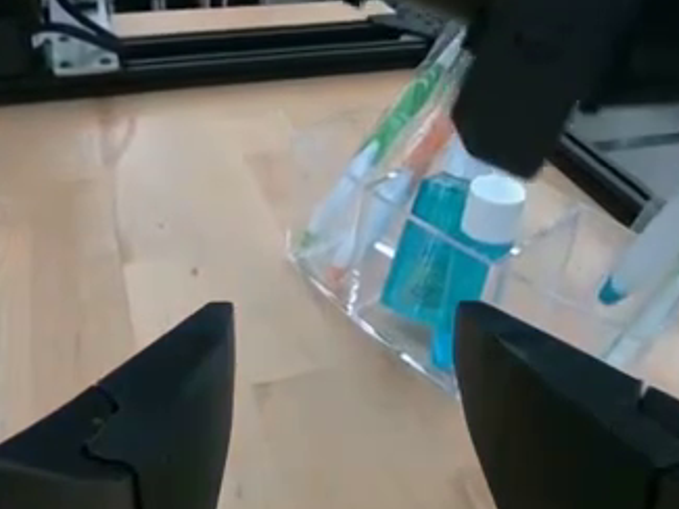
Q1. If this photo were mirrored side-to-side, on which side of centre would the white cap at (492,217) be: right or left?
A1. left

Q2. With the camera turning rightward, would whatever is at the centre of the current view leave the shot later or earlier than the white cap at (492,217)?
A2. earlier

